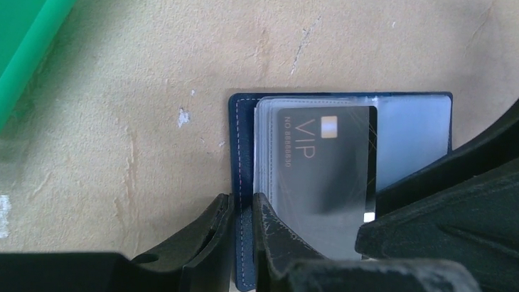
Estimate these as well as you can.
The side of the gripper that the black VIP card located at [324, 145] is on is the right.
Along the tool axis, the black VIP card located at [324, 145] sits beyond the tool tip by 2.7 centimetres.
